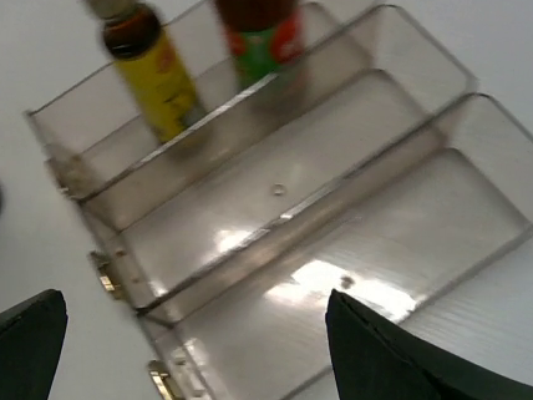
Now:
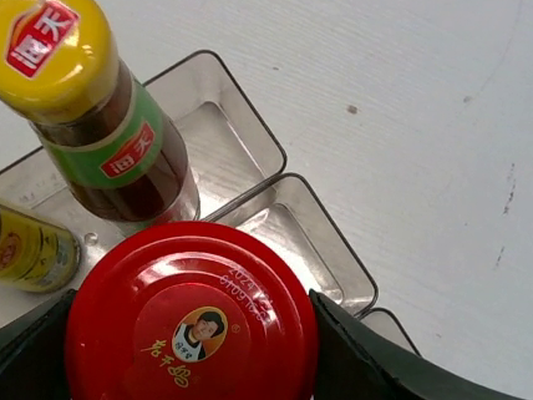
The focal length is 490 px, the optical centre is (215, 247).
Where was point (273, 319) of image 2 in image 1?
moved
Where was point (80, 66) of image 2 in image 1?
out of view
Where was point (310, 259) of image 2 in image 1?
[410, 109]
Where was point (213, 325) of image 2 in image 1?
moved
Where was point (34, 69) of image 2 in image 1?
out of view
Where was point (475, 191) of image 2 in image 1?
out of view
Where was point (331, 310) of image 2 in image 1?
on the gripper
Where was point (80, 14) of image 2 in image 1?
out of view
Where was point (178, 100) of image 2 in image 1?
out of view
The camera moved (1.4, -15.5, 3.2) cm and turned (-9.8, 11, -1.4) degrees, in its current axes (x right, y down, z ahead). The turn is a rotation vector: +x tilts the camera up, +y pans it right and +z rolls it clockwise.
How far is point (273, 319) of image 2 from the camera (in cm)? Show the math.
In image 1: it moved, so can't triangulate
Depth by eye ≈ 12.1 cm
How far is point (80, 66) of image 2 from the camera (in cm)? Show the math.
In image 1: out of view, so can't triangulate
Depth by eye ≈ 11.2 cm
